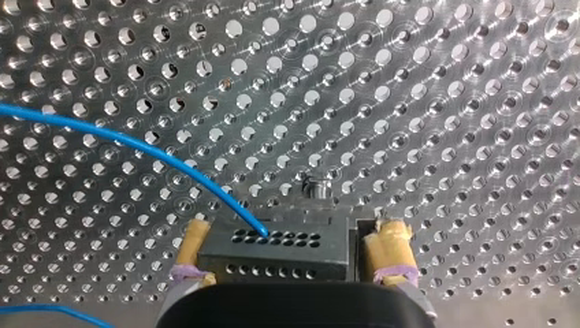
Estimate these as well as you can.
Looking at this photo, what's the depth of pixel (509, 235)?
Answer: Depth: 10.9 in.
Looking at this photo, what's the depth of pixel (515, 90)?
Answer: Depth: 9.2 in.
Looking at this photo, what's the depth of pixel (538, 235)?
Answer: Depth: 10.8 in.
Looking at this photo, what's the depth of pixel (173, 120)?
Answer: Depth: 9.8 in.
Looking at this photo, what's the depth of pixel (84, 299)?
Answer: Depth: 12.6 in.
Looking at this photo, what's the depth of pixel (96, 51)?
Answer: Depth: 9.1 in.
